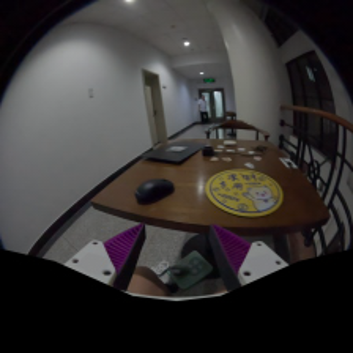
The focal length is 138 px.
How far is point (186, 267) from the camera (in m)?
0.474
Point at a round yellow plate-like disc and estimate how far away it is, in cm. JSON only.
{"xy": [245, 192], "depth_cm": 25.5}
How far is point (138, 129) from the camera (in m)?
2.323
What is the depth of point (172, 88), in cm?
351.0
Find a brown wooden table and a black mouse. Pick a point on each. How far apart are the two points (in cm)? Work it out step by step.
Brown wooden table: pixel (182, 202), depth ≈ 26.2 cm
Black mouse: pixel (153, 189), depth ≈ 27.1 cm
Offset across the image ≈ 6.1 cm
Depth offset = 27.1 - 26.2 = 0.9 cm
Total distance = √(offset across the image² + depth offset²) = √(6.1² + 0.9²) = 6.2 cm
